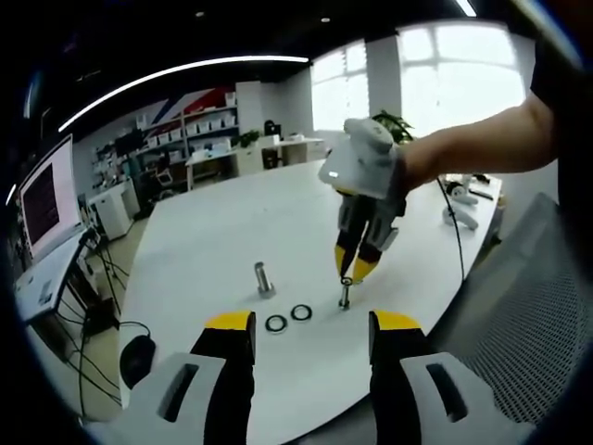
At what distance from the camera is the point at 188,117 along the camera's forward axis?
376.6cm

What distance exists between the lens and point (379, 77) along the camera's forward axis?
7.356 feet

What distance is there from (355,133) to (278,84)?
6.01m

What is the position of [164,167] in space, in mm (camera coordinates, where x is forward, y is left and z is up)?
(3857, 3724, 1503)

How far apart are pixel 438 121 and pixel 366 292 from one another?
2567 millimetres

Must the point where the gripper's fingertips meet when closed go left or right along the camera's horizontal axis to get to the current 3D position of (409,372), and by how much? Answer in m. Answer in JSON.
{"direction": "right", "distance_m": 0.036}

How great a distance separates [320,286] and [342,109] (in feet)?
12.13

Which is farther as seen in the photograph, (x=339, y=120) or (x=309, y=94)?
(x=309, y=94)

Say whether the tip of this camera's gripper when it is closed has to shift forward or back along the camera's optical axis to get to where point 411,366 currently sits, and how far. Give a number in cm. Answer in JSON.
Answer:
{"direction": "back", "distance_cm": 7.6}

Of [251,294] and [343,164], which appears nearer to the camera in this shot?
[343,164]

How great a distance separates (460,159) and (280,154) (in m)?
4.31

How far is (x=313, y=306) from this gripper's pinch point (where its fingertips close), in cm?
20.5

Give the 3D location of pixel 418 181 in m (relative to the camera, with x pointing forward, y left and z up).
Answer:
(0.207, -0.132, 0.054)

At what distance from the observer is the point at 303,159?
136.28 inches

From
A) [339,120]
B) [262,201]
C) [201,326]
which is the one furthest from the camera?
[339,120]

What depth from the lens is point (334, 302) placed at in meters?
0.32

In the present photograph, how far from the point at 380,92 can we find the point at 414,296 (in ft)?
10.25

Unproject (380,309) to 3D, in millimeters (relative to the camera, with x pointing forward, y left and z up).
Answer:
(292, -118, -139)

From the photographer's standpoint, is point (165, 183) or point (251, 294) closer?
point (251, 294)

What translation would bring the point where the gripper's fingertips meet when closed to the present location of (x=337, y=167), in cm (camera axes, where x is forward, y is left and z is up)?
(6.1, -3.0, 10.8)

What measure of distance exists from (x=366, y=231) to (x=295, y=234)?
297 mm

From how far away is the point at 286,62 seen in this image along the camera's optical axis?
373.8 cm

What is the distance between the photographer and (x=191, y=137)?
13.144 ft

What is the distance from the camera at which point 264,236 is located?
51.2cm

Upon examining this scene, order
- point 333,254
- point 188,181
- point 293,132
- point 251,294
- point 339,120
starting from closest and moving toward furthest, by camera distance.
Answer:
point 251,294, point 333,254, point 188,181, point 339,120, point 293,132

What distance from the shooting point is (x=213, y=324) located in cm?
8.2

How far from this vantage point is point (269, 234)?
526 millimetres
